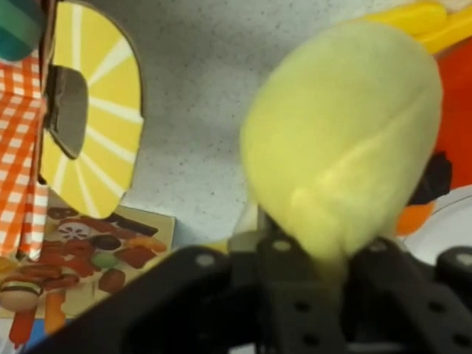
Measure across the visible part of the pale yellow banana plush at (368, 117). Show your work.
Physical size: about 5.8 cm
Edge pixels: (266, 212), (433, 58)
Size in pixels = sqrt((433 - 266)^2 + (212 - 58)^2) = 227 px
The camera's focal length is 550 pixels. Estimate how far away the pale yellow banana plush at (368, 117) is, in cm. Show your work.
Distance = focal length * physical size / size in pixels = 550 * 5.8 / 227 = 14.1 cm
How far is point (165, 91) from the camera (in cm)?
30.1
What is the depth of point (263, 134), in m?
0.142
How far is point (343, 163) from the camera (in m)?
0.127
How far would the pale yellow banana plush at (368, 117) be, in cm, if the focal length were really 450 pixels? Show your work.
Distance = focal length * physical size / size in pixels = 450 * 5.8 / 227 = 11.5 cm
